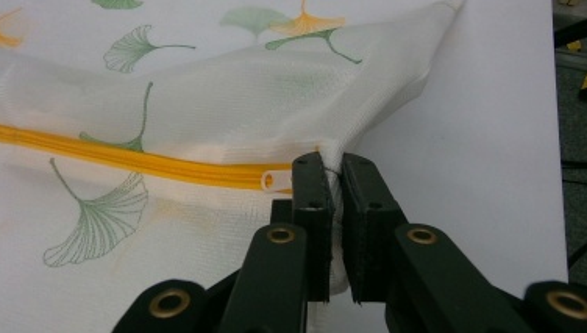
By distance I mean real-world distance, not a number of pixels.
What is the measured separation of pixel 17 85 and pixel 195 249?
0.161m

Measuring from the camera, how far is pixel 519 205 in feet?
0.545

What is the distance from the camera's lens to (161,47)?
24.2 centimetres

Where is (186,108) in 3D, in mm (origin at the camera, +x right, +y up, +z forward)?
(-48, 26, 154)

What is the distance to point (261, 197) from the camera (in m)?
0.133

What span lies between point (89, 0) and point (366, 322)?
0.313 m

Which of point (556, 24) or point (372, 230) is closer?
point (372, 230)

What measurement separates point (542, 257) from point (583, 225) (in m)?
0.894

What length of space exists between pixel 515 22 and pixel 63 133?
30.7 cm

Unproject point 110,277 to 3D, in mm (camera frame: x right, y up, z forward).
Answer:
(-78, -47, 146)

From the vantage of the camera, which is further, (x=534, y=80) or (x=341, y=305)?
(x=534, y=80)

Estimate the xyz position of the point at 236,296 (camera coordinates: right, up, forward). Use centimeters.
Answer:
(-0.9, -2.1, 5.4)

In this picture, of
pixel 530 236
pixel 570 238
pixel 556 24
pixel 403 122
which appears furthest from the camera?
pixel 556 24

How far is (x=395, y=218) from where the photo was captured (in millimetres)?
75

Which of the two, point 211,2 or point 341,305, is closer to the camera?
point 341,305

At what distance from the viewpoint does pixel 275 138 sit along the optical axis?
0.126 m

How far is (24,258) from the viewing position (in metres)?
0.162

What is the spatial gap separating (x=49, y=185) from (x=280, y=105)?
0.445 feet

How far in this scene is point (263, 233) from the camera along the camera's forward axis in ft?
0.234

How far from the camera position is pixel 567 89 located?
103.5 centimetres

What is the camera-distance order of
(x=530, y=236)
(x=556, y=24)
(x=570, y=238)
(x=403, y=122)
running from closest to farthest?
(x=530, y=236) < (x=403, y=122) < (x=570, y=238) < (x=556, y=24)

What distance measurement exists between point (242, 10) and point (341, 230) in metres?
0.226

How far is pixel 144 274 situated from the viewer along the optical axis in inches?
5.65
